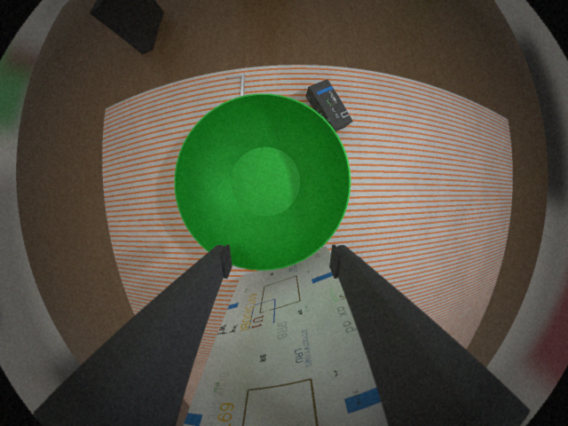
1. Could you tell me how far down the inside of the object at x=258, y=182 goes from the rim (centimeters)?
7.0 cm.
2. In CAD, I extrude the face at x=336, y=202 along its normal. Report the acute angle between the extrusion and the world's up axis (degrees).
74 deg.
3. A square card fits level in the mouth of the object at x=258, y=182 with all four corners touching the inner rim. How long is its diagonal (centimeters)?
16.6 cm.
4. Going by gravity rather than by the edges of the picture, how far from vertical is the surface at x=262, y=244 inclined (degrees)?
33 deg.
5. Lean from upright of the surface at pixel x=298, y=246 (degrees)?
20 deg.
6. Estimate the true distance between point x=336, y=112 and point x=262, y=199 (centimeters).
13.8 cm.
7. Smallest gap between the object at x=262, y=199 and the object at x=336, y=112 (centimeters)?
2.4 cm.
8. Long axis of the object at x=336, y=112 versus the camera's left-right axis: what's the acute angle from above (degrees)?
62 deg.
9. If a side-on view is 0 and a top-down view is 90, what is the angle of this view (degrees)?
80 deg.
